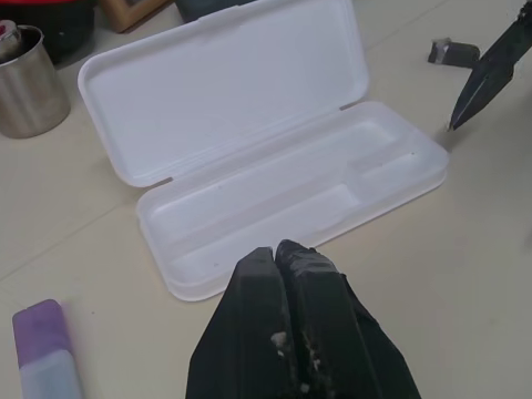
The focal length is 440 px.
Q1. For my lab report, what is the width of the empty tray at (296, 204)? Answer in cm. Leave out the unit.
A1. 20

